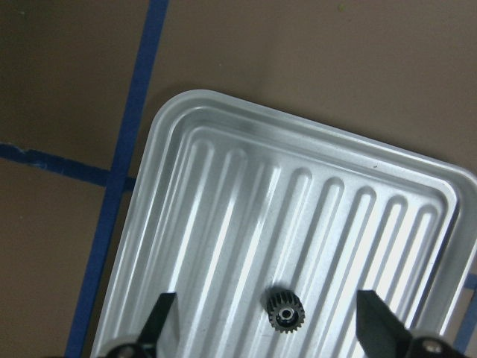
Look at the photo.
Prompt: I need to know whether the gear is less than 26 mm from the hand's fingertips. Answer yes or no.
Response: no

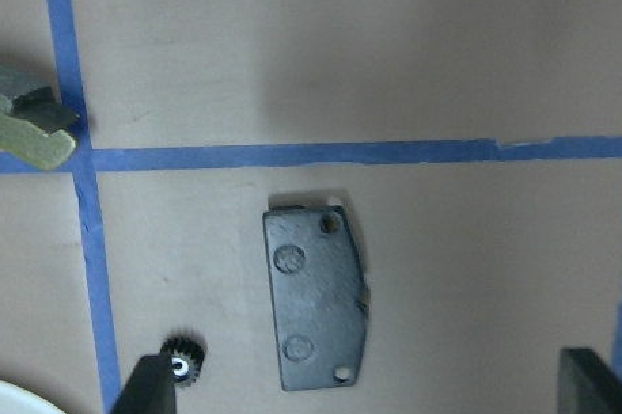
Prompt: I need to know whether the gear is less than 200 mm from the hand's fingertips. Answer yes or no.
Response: yes

